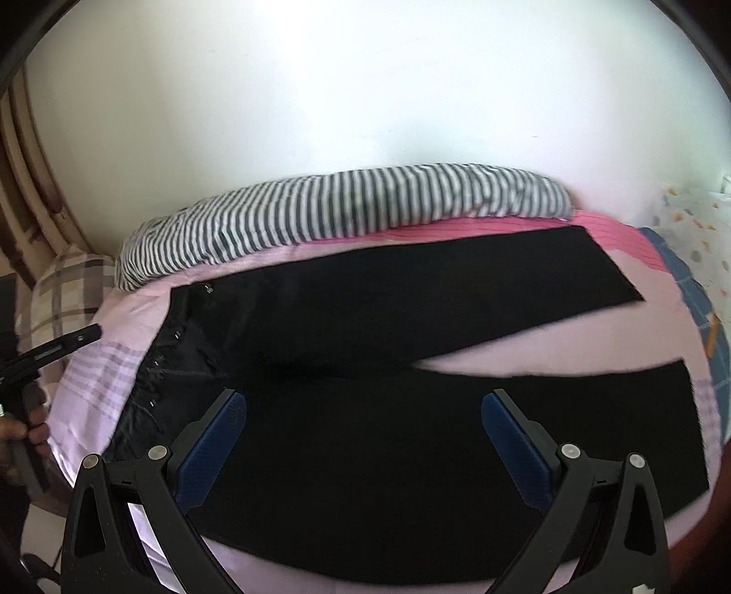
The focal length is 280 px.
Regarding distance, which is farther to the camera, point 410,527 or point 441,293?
point 441,293

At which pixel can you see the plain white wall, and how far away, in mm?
(366, 92), 398 mm

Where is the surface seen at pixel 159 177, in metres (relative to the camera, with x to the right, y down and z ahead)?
(-0.520, -0.338, 0.519)

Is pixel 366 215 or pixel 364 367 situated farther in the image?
pixel 366 215

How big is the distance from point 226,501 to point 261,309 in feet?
0.790

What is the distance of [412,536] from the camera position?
0.546ft

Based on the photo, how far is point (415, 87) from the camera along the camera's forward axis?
38.2cm

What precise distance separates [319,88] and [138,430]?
24.17 inches

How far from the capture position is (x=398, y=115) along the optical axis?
1.400 feet

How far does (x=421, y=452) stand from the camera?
0.708 feet

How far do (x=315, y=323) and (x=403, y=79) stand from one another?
446 millimetres

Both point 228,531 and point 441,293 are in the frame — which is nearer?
point 228,531

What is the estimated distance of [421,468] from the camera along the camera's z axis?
0.206 metres

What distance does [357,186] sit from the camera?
42.8cm

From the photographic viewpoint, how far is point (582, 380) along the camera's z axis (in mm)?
217

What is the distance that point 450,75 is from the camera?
0.354 metres

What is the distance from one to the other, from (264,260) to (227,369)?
0.229 meters

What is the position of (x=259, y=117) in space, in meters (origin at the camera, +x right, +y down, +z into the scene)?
(-0.206, -0.383, 0.435)
